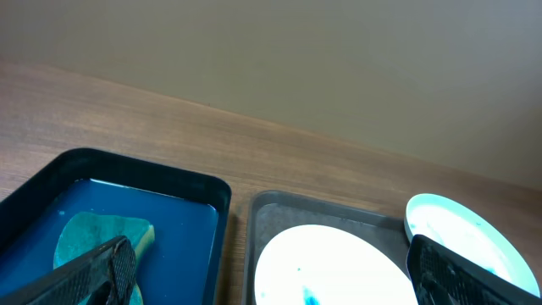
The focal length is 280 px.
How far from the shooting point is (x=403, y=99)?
619 millimetres

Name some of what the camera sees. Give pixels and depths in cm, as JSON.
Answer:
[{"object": "sponge", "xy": [85, 235], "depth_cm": 22.9}, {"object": "white plate", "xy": [329, 264], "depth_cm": 32.1}]

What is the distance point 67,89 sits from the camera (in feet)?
1.566

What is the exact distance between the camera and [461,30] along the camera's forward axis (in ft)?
1.788

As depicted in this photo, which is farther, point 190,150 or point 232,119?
point 232,119

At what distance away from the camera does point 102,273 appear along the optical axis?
7.9 centimetres

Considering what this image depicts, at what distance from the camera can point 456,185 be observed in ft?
2.120

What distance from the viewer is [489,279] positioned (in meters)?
0.065

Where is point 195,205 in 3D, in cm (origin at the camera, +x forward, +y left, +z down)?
(33.5, 9.3, 6.4)

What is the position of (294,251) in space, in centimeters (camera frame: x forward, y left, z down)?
(31.5, -2.6, 11.2)

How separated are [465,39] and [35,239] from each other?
74.8 centimetres

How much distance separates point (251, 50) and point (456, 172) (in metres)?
0.615

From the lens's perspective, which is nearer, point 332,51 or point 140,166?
point 140,166

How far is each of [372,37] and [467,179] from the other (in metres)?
0.460

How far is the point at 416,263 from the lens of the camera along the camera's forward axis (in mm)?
90

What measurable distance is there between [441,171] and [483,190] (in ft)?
0.337

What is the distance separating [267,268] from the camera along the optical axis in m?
0.274
